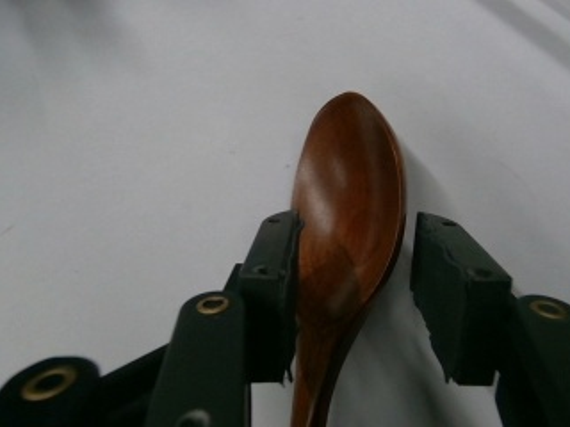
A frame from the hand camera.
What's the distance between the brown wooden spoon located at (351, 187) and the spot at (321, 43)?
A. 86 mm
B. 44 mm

A.

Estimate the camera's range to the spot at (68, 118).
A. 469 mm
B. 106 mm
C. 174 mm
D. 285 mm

C.

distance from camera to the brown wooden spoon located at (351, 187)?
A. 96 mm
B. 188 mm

A.

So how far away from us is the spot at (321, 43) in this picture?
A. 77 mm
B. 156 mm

B.

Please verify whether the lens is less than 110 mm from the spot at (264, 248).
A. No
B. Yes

B.

